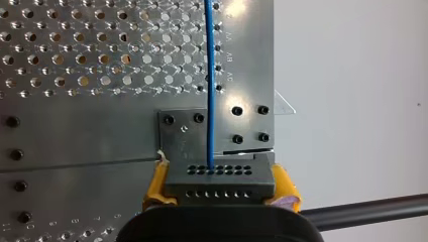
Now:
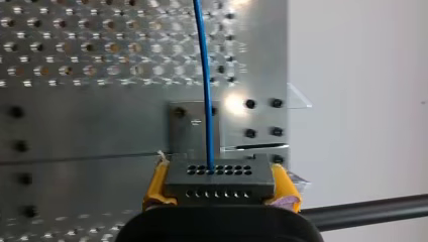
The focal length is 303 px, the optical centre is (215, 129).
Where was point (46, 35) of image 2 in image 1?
[41, 48]
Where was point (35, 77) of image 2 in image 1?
[32, 88]
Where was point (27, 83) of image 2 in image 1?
[24, 94]
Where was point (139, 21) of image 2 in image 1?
[131, 34]
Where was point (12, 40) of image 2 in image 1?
[8, 54]
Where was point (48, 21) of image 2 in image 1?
[44, 35]
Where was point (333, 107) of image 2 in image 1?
[318, 113]
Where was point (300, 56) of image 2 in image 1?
[285, 65]
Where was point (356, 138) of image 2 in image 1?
[341, 143]
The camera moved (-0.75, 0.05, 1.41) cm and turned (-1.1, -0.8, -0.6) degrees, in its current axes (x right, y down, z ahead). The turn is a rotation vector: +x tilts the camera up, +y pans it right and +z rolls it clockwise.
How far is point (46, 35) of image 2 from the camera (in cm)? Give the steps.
Same point in image 1: (41, 48)
Lens distortion: small
Corrected for the turn = (41, 48) rotated by (1.1, 0.8, 0.6) degrees = (47, 41)
Shift in y = 41 - 35 = 6 px, too small to triangulate
Depth by eye ≈ 26.1 cm
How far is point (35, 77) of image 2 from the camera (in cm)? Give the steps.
Same point in image 1: (32, 88)
Lens distortion: small
Corrected for the turn = (32, 88) rotated by (1.1, 0.8, 0.6) degrees = (38, 81)
Shift in y = 81 - 77 = 4 px, too small to triangulate
Depth by eye ≈ 26.3 cm
